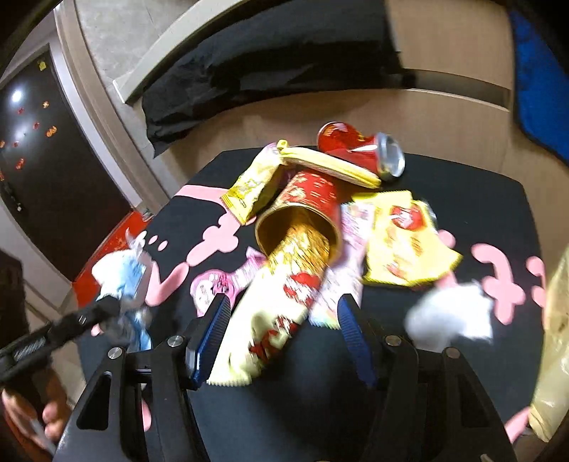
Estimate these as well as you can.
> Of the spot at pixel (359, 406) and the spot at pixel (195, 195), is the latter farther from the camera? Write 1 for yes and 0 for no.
1
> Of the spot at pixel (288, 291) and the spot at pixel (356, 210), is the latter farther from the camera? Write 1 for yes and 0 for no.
1
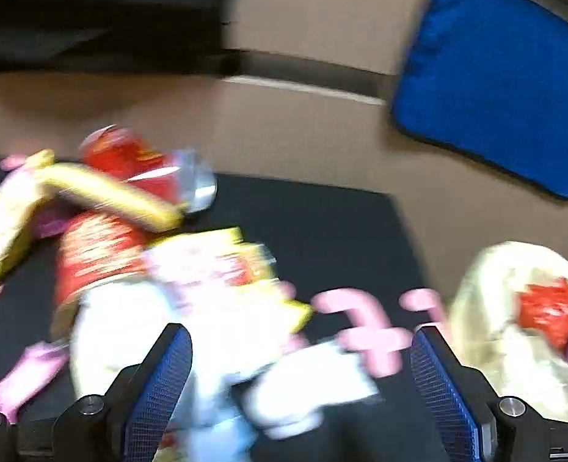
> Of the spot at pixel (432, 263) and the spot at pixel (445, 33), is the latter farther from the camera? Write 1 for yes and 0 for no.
0
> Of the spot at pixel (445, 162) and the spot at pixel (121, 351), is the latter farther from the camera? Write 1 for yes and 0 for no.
0
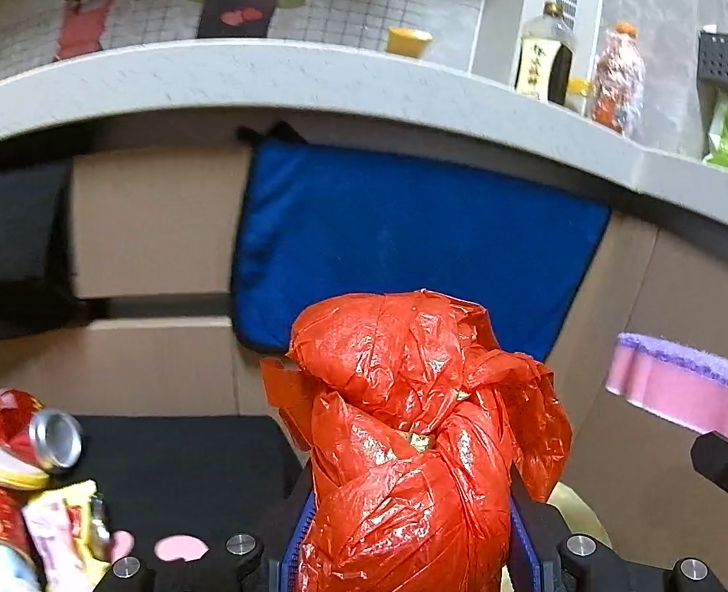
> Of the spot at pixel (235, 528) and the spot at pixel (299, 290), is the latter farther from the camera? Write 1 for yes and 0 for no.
1
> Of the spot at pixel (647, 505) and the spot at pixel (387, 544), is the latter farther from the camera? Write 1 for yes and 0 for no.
0
